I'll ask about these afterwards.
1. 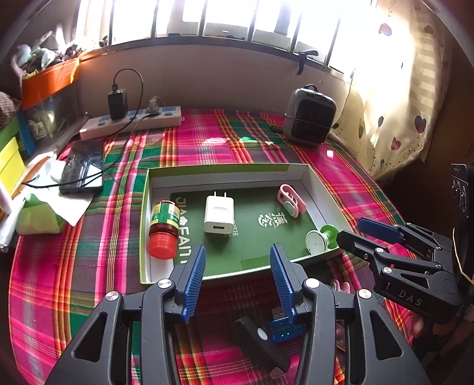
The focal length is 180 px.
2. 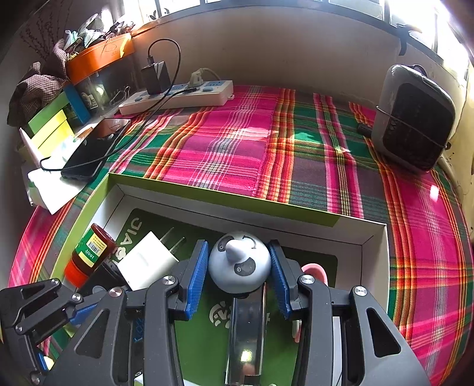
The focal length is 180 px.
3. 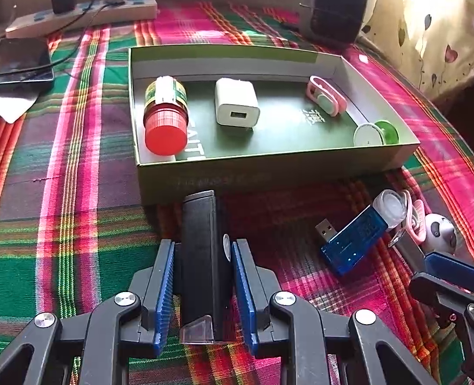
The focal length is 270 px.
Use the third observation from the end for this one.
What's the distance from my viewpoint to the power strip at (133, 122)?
Approximately 32.4 cm.
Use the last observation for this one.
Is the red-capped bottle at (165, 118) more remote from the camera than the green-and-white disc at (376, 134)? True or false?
False.
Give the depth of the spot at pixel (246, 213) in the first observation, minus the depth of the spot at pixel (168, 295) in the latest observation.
14.2 cm.
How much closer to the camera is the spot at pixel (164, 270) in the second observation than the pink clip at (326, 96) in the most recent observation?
13.2 cm.
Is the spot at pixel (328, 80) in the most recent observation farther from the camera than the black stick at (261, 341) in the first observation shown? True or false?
True.
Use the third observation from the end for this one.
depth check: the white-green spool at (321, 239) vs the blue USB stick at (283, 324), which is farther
The white-green spool.
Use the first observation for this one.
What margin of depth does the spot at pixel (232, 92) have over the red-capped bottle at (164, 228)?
Approximately 31.1 cm.
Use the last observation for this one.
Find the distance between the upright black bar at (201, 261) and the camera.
Approximately 10.4 cm.
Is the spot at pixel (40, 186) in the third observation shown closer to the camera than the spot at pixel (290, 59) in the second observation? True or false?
True.
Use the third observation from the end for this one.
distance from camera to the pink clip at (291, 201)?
Approximately 23.6 cm.
